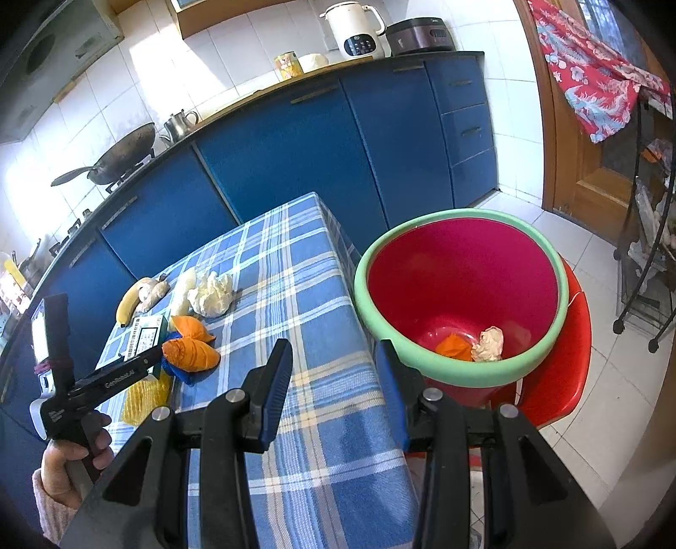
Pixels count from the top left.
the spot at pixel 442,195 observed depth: 1017 millimetres
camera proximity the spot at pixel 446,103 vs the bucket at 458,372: the bucket at 458,372
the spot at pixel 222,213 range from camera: 677 millimetres
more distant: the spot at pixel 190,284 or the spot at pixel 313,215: the spot at pixel 313,215
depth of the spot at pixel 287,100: 588 millimetres
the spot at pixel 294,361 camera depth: 219 millimetres
